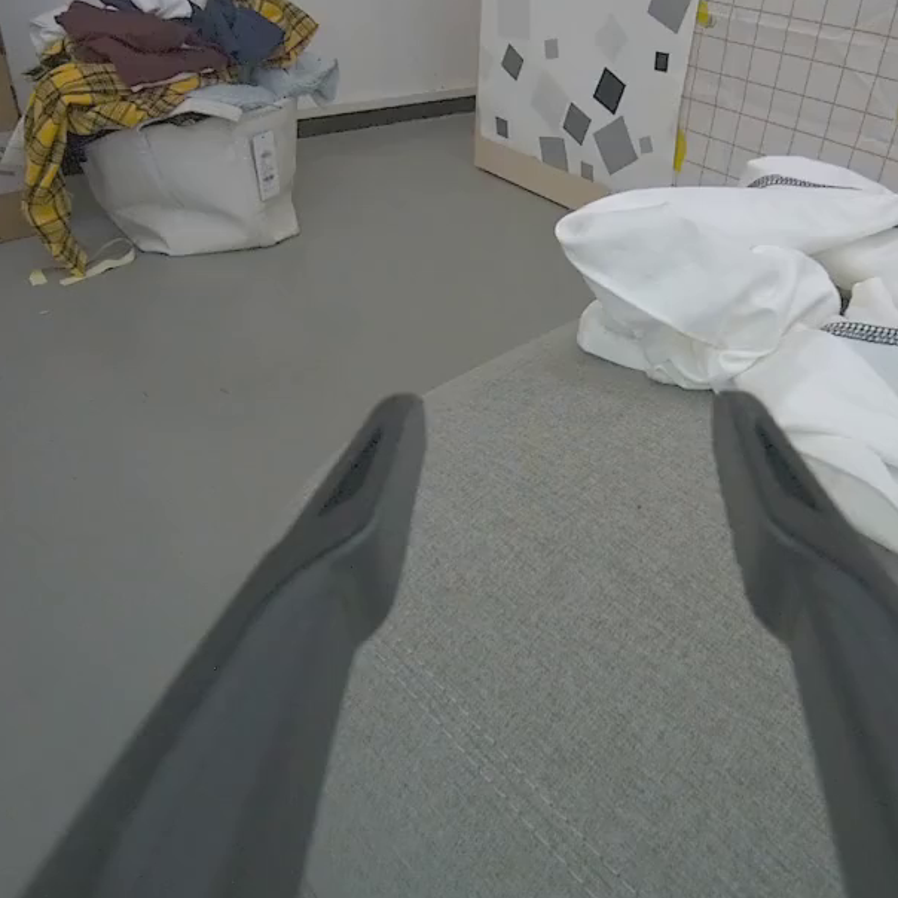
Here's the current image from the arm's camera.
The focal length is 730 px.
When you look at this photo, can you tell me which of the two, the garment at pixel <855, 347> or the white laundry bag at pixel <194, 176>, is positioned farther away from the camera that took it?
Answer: the white laundry bag
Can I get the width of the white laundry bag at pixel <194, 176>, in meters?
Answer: 0.33m
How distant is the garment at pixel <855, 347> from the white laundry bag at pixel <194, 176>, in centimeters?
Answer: 116cm
